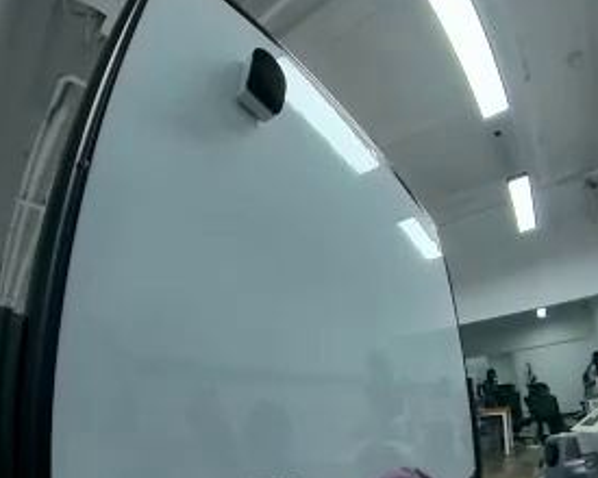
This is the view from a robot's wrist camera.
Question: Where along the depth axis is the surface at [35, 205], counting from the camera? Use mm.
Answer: 2387 mm

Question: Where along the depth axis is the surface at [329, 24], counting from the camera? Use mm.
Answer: 2252 mm

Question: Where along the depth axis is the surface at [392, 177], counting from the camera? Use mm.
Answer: 933 mm

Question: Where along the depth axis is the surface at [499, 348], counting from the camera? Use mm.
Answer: 5081 mm

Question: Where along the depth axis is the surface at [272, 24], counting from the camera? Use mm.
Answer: 2222 mm

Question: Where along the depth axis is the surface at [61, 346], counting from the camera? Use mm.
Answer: 154 mm

